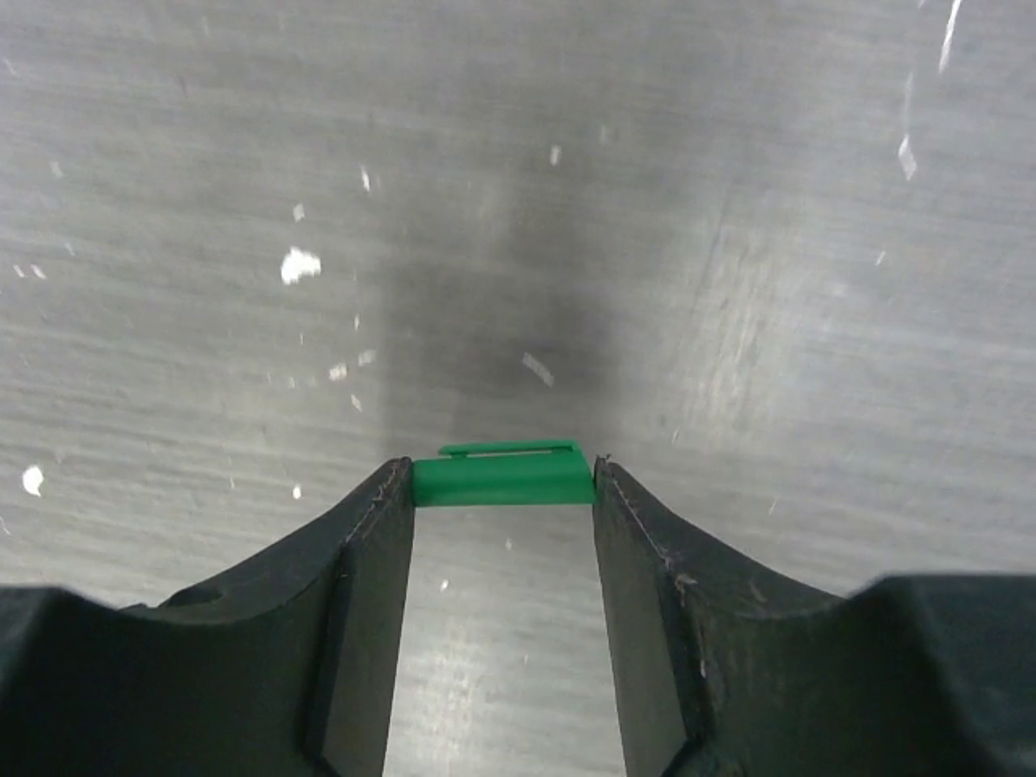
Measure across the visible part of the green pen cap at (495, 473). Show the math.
True span ≈ 3.7 cm
Endpoints: (411, 474), (590, 472)
Apparent span = √((590 − 411)² + (474 − 472)²) = 179 px
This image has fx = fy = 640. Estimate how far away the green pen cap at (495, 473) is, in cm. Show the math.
Depth = focal length × true span / apparent span = 640 × 3.7 / 179 = 13.2 cm
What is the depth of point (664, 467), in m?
0.167
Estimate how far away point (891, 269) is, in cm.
14.7
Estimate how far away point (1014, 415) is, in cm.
15.5
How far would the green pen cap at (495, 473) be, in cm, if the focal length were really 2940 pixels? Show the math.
Depth = focal length × true span / apparent span = 2940 × 3.7 / 179 = 60.8 cm
